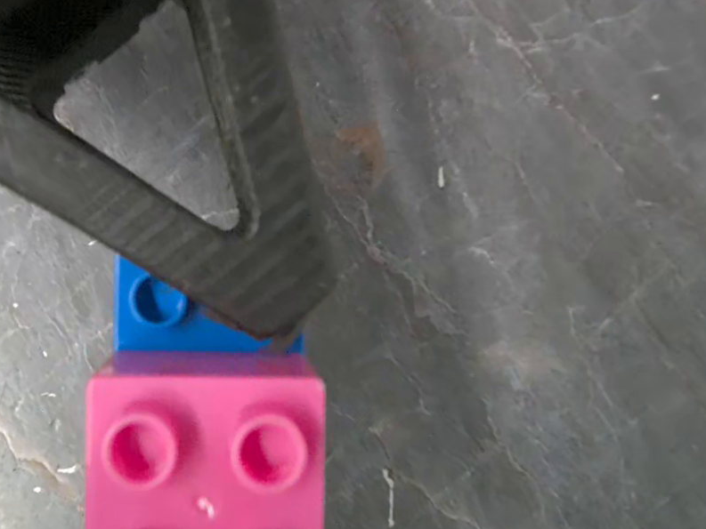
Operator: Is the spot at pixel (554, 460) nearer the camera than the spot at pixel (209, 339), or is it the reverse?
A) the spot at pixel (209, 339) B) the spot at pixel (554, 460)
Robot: A
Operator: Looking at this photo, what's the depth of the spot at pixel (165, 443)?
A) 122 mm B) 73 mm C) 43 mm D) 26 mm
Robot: B
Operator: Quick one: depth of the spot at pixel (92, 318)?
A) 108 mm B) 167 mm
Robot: B
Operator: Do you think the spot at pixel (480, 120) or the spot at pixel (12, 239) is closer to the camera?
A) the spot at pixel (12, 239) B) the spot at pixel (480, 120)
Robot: A
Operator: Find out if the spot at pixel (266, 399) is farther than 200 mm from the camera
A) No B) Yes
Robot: A
